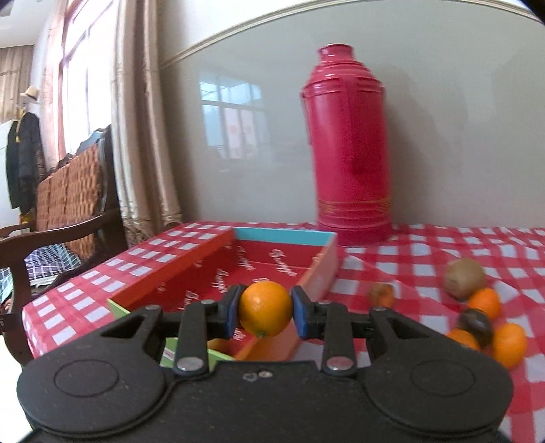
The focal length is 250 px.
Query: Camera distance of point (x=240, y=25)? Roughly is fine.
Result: 52 cm.
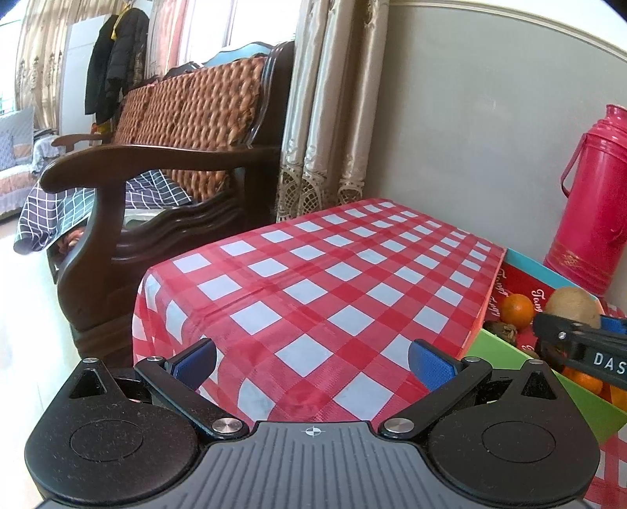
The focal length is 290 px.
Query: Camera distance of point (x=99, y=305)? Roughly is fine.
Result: 51 cm.
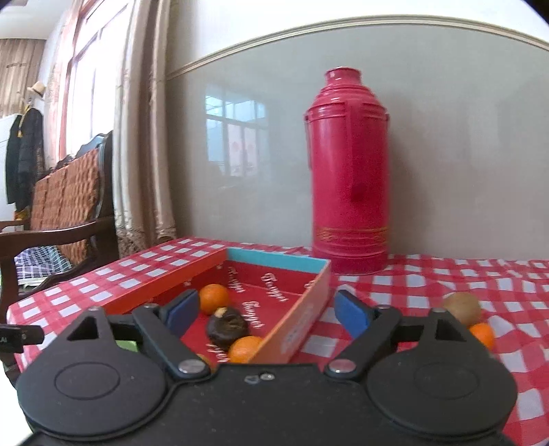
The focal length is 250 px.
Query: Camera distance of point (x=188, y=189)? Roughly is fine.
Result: 75 cm.
